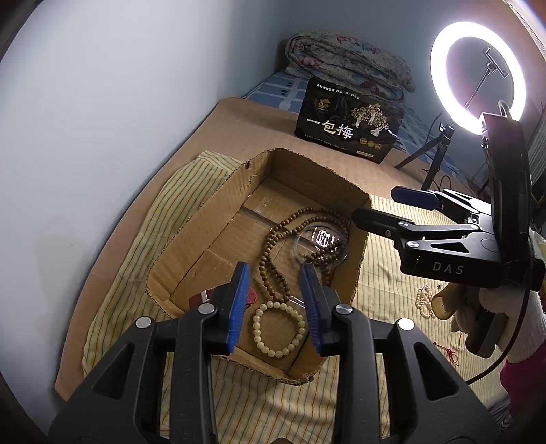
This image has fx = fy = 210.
**distance from camera to the spot at pixel (198, 266)?**
228 millimetres

**Could you check which is nearer to the camera, the spot at pixel (334, 332) or the cardboard box at (191, 235)?**
the spot at pixel (334, 332)

**Looking at this photo, what's the depth of the striped cloth at (382, 283)?**
265 millimetres

**Need depth of the spot at pixel (120, 138) from the camera.**
222 millimetres

**depth of the spot at pixel (131, 109)**
219 millimetres

